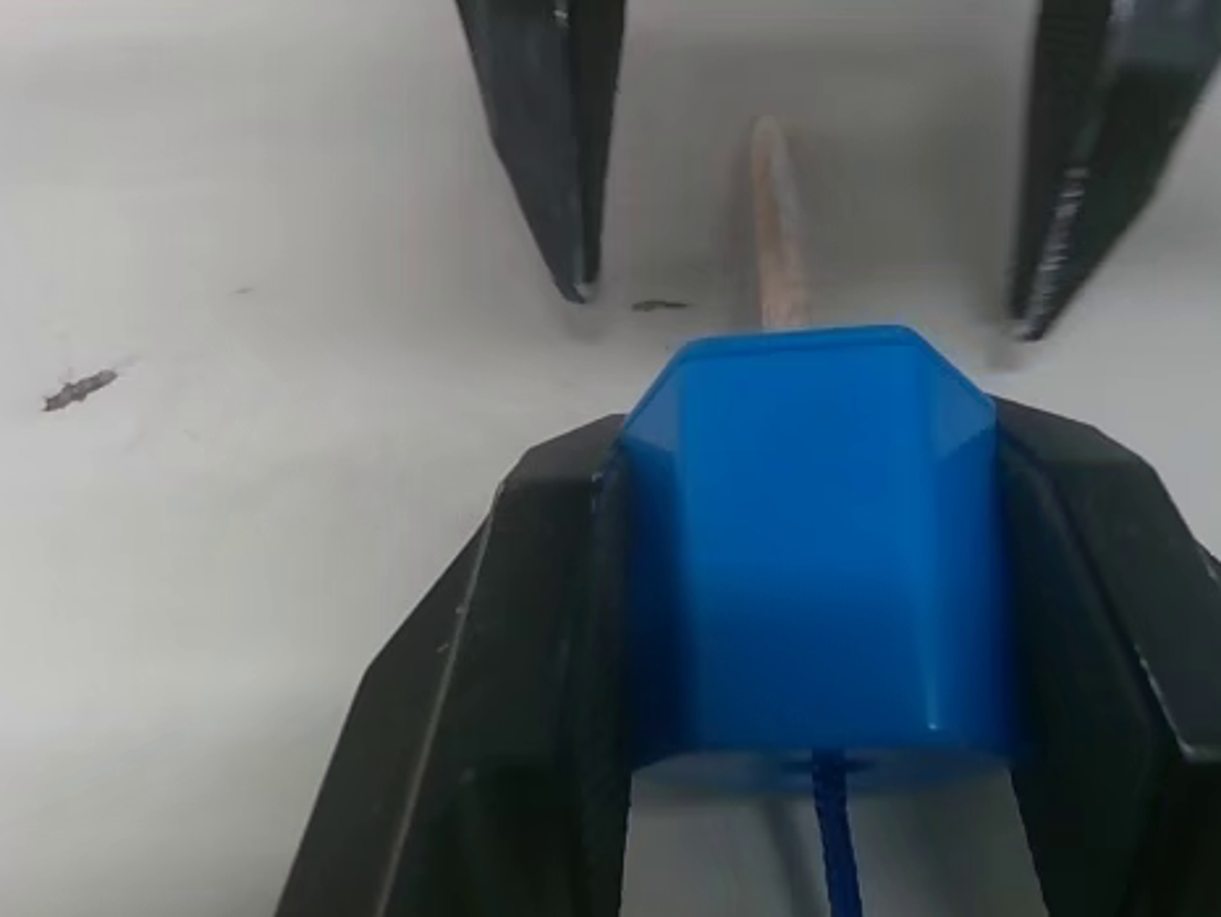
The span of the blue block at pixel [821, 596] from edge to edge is 2.7 centimetres.
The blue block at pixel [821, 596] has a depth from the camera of 7.1 centimetres.
